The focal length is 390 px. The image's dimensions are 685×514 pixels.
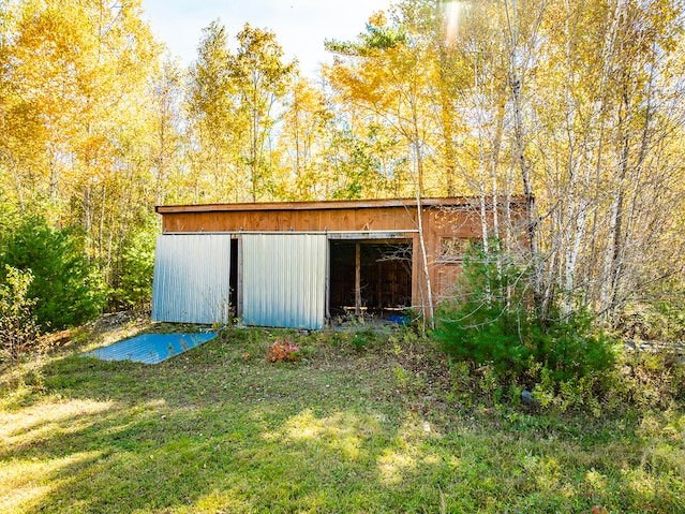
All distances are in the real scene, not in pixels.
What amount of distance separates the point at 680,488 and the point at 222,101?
14.0 metres

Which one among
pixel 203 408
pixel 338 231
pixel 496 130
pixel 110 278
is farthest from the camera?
pixel 110 278

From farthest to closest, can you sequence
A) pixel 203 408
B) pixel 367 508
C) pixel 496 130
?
pixel 496 130
pixel 203 408
pixel 367 508

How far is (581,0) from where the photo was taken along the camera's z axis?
473cm

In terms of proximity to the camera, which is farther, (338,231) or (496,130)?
(338,231)

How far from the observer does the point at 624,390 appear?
425 centimetres

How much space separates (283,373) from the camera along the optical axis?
5651mm

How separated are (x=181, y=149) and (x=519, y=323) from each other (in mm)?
13756

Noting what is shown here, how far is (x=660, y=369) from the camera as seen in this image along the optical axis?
4478mm

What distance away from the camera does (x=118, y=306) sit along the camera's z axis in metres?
12.0

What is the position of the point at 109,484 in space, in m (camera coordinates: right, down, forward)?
(-1.71, 1.67, 2.87)

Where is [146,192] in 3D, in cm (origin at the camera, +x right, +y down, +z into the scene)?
(-707, -232, 1407)

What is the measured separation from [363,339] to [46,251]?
6125 millimetres

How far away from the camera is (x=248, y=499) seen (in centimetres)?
269

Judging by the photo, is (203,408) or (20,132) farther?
(20,132)

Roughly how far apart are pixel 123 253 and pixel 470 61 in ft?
36.4

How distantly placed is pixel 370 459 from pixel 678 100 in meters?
5.47

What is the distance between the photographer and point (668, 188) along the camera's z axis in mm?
5017

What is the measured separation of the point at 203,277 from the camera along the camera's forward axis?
853cm

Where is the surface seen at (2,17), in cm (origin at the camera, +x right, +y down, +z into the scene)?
(-761, -536, 874)

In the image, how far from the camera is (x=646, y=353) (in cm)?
451

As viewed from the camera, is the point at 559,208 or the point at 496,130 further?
the point at 496,130

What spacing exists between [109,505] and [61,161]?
10501mm
